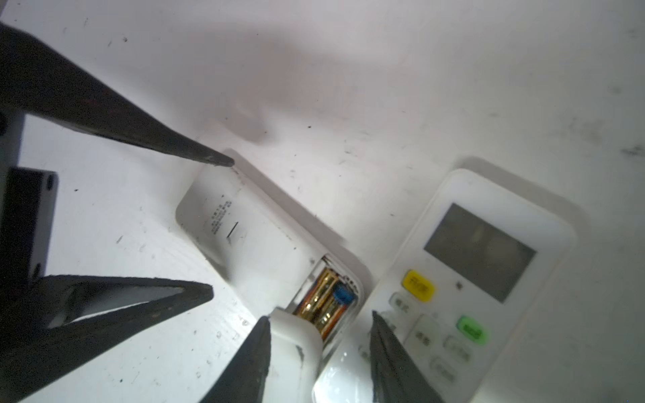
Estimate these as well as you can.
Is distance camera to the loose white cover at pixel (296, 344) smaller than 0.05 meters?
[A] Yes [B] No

B

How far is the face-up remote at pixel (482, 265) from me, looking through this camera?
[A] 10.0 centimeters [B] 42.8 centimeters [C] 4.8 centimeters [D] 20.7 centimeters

A

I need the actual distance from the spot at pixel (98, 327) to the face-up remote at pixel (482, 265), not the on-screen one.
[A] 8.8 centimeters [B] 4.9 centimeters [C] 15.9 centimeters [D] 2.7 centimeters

C

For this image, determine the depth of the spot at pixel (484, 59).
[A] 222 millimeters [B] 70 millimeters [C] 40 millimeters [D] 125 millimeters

D

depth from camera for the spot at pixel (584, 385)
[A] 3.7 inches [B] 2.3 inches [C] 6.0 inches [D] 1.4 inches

A

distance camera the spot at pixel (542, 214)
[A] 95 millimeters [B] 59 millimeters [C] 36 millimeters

A

